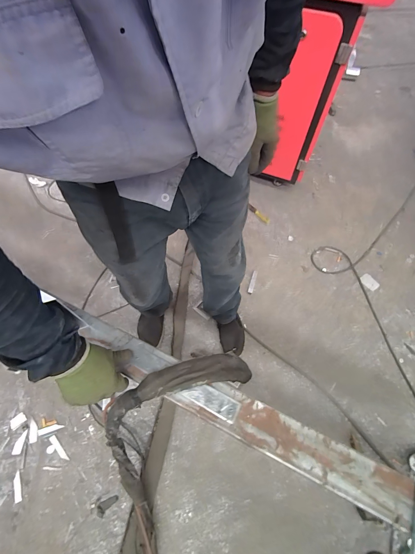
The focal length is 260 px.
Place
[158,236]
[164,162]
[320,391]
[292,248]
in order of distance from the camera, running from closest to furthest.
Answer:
[164,162] → [158,236] → [320,391] → [292,248]

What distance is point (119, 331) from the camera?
23.32 inches

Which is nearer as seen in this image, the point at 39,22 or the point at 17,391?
the point at 39,22

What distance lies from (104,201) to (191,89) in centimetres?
29.2

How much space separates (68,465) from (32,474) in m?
0.118

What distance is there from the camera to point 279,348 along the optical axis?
1.065 meters

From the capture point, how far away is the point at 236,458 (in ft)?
2.892

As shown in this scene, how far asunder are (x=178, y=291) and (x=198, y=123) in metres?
0.947

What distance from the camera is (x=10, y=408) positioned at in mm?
967

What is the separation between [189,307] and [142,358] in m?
0.602

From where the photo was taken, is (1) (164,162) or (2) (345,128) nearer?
(1) (164,162)

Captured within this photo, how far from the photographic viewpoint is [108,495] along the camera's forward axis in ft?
2.746

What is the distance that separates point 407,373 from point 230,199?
101.8 cm

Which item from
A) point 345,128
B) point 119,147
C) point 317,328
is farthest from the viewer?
point 345,128

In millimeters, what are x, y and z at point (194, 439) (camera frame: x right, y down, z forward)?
(-43, 564, 909)

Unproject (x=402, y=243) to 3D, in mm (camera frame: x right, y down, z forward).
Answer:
(979, -166, 1316)

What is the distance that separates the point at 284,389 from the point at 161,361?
24.45 inches

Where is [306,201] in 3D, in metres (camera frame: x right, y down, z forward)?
(0.573, -0.439, 1.519)

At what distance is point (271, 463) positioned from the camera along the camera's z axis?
86.8cm

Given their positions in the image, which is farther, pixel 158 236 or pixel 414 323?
pixel 414 323

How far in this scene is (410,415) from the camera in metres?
0.937

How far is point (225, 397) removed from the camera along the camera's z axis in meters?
0.525

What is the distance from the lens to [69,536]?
792 mm
